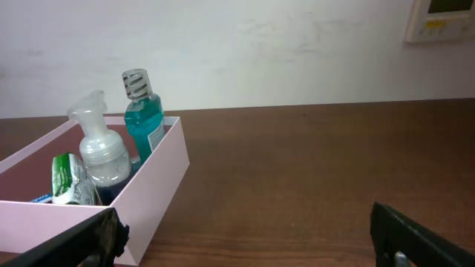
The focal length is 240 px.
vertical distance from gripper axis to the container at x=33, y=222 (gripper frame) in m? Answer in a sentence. The gripper-frame vertical offset from the gripper line to the container comes out to 0.110 m down.
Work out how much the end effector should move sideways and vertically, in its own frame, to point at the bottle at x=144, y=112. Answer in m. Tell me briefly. Go 0.120 m left and 0.034 m down.
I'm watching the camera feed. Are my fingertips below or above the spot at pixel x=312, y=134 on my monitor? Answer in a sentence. In the photo, the fingertips are below the spot at pixel x=312, y=134.
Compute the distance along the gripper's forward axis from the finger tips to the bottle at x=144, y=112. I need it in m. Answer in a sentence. Moving straight along its axis, the tool tip reaches the level of the bottle at x=144, y=112 after 0.222 m.
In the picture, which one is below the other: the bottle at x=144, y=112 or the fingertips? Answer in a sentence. In the picture, the fingertips are below the bottle at x=144, y=112.
